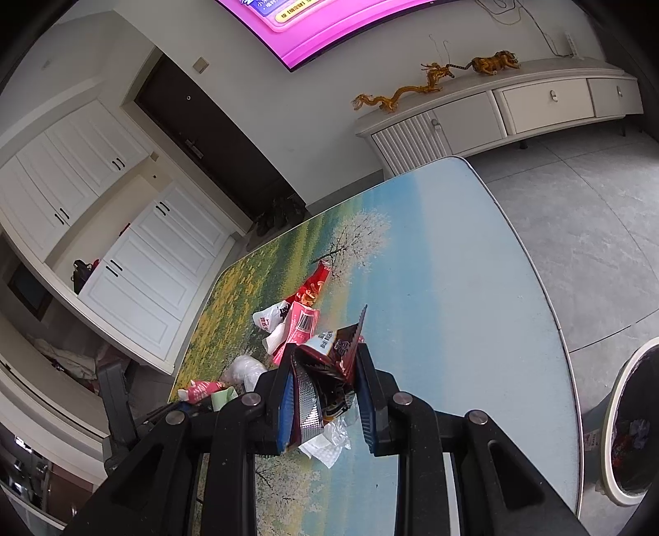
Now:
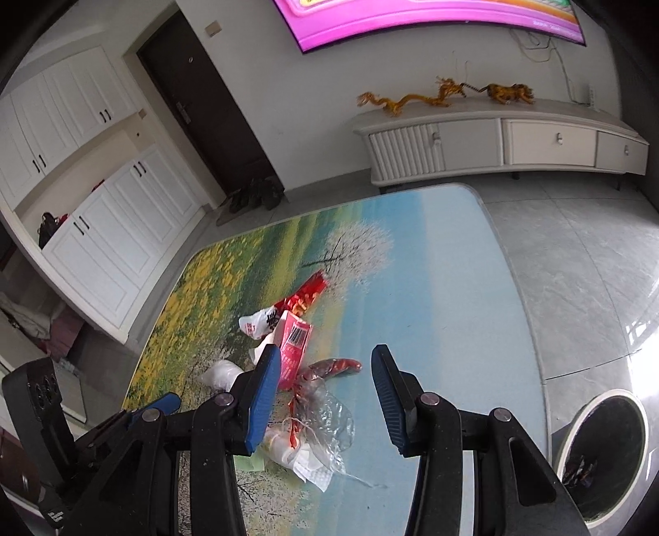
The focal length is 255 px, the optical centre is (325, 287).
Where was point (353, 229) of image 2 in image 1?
[354, 220]
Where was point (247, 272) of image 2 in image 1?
[265, 278]
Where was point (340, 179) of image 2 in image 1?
[356, 184]
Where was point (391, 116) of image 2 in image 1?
[388, 113]
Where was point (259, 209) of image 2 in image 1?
[284, 228]
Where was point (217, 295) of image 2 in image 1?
[241, 305]
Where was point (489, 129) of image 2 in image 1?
[483, 103]
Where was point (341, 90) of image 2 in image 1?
[336, 98]
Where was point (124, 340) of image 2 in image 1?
[170, 371]
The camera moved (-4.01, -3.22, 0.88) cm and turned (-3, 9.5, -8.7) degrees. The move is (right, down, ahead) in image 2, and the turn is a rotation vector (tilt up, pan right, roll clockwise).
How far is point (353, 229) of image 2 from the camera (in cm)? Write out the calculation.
In image 1: (354, 220)
Lens distortion: small
With the camera's turn undone = (354, 220) rotated by (3, -9.5, 8.7) degrees = (323, 208)
Shift in x = 323 - 353 = -30 px
Pixels from centre = 323 - 325 = -2 px
Depth = (focal length · move right - pixels from centre · move ahead) / shift = (255 · (-4.01) - (-2) · 0.88) / (-30) = (-1022.55 - (-1.76)) / (-30) = -1020.79 / (-30) = 34.0 cm
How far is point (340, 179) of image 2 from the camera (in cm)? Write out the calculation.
In image 1: (356, 184)
Lens distortion: too large to triangulate
Depth ≈ 135.8 cm
